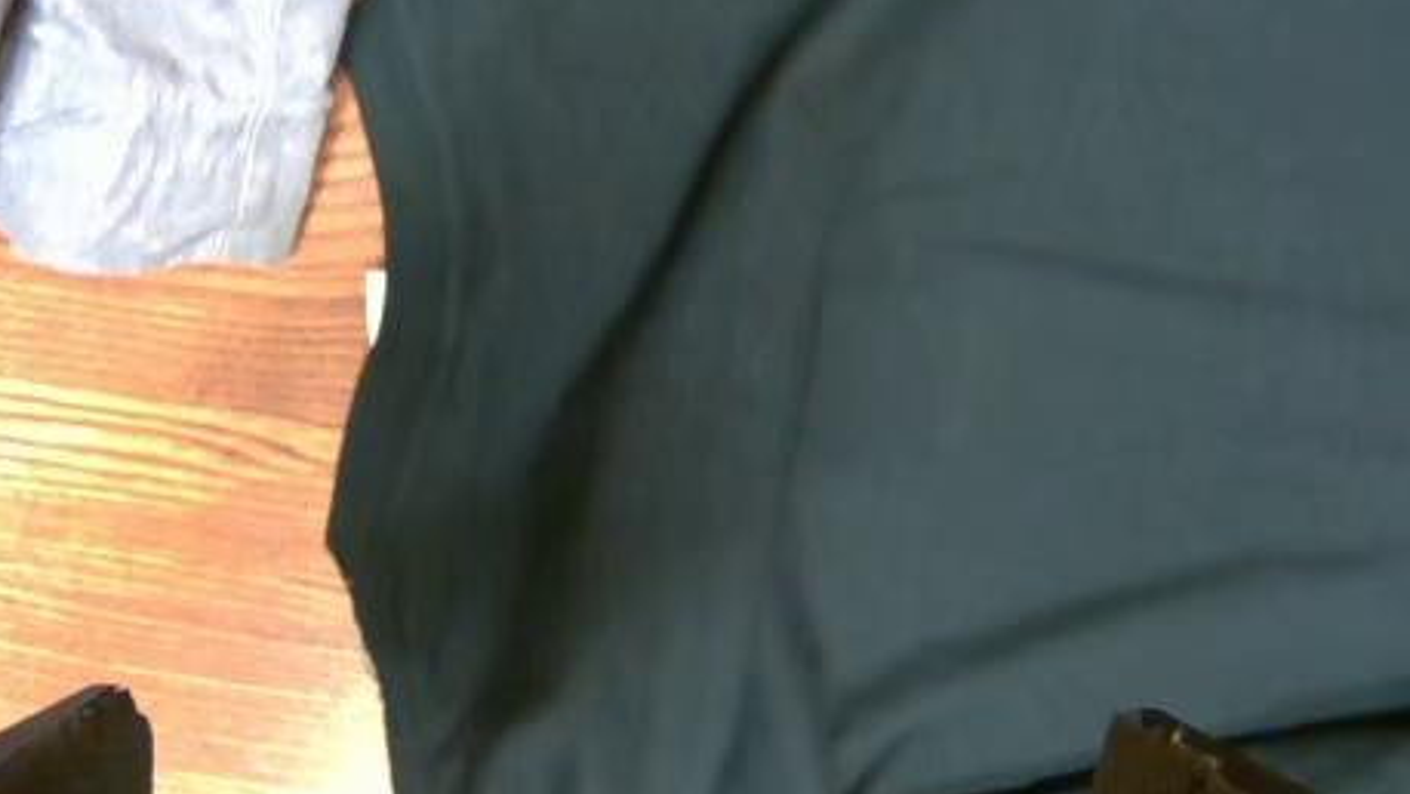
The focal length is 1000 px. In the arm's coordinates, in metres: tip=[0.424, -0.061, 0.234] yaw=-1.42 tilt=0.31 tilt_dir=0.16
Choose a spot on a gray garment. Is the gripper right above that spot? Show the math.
Gray garment: pixel (4, 20)
Going straight down, the gripper lands at: (627, 393)
Error right in the picture: about -0.150 m
Error up in the picture: about 0.100 m
Picture right, in the arm's axes = (cos(yaw), sin(yaw)) = (cos(-1.42), sin(-1.42)) = (0.150, -0.989)
Picture up, in the arm's axes = (-sin(yaw), cos(yaw)) = (0.989, 0.150)
Move = error right * picture right + error up * picture up = -0.150 * (0.150, -0.989) + 0.100 * (0.989, 0.150) = (0.076, 0.163) m
Target = tip + move = (0.424, -0.061) + (0.076, 0.163) = (0.500, 0.102) m
Length of the move = sqrt(0.076^2 + 0.163^2) = 0.180 m
Lined up (within 0.02 m)? 0.180 >= 0.02, so no
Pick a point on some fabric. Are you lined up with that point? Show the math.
Fabric: pixel (983, 389)
Going straight down, the gripper lands at: (627, 393)
Error right in the picture: about 0.118 m
Error up in the picture: about 0.002 m
Picture right, in the arm's axes = (cos(yaw), sin(yaw)) = (cos(-1.42), sin(-1.42)) = (0.150, -0.989)
Picture up, in the arm's axes = (-sin(yaw), cos(yaw)) = (0.989, 0.150)
Move = error right * picture right + error up * picture up = 0.118 * (0.150, -0.989) + 0.002 * (0.989, 0.150) = (0.020, -0.116) m
Target = tip + move = (0.424, -0.061) + (0.020, -0.116) = (0.444, -0.177) m
Length of the move = sqrt(0.020^2 + (-0.116)^2) = 0.118 m
Lined up (within 0.02 m)? 0.118 >= 0.02, so no
